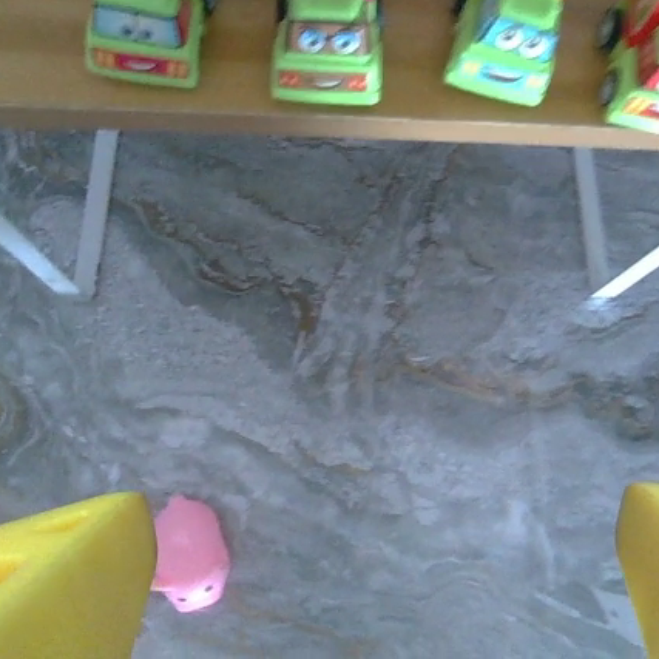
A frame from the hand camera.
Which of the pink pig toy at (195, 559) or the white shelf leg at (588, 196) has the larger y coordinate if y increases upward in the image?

The white shelf leg

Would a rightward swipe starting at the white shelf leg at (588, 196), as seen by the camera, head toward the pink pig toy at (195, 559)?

No

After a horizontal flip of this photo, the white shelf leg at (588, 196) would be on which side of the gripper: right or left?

Left

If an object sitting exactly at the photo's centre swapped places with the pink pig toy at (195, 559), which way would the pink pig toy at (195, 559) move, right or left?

Right

